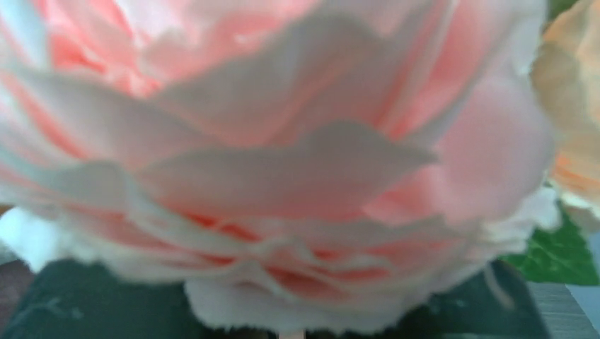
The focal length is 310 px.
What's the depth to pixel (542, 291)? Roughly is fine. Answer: 47 centimetres
